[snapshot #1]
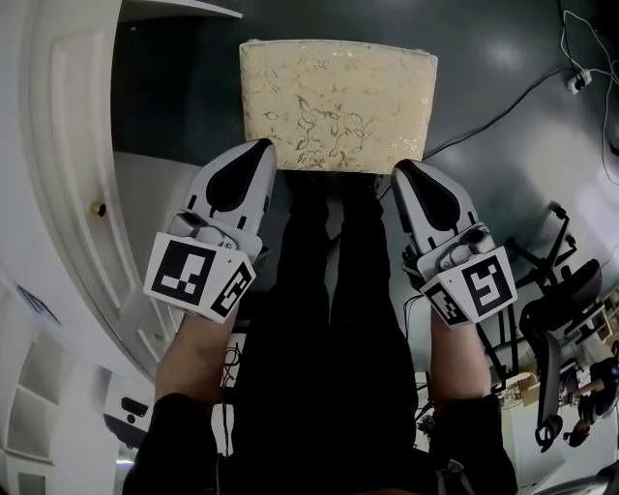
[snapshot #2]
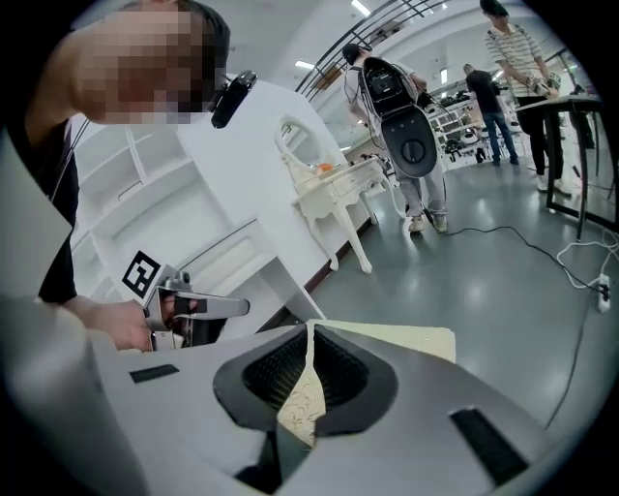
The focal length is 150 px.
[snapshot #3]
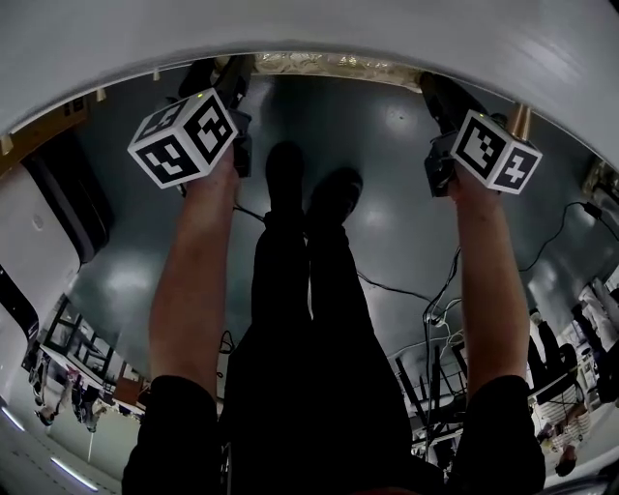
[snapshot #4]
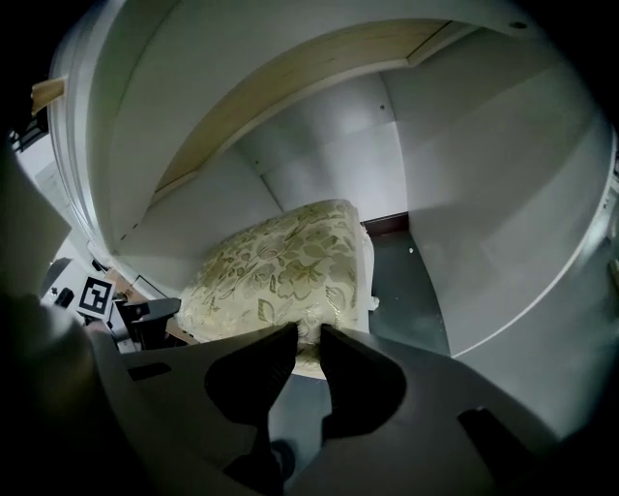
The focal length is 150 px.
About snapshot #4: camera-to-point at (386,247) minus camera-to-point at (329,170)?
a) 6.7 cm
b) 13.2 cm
b
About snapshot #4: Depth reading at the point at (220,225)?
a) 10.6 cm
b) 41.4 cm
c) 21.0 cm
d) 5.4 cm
b
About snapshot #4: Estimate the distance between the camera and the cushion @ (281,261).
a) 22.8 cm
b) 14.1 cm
b
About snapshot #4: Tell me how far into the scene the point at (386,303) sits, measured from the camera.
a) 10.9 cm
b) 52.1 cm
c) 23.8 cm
b
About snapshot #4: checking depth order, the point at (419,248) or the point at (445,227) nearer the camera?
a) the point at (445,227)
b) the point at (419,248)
a
